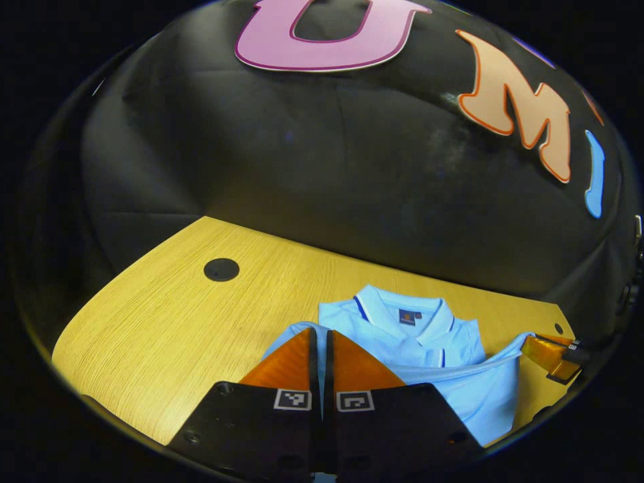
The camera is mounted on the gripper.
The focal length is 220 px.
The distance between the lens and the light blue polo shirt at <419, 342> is 21.3 centimeters.
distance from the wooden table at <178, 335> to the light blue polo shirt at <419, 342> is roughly 26.7 centimeters
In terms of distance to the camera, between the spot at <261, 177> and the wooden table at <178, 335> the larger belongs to the spot at <261, 177>.
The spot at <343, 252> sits 34.4 centimeters from the camera.
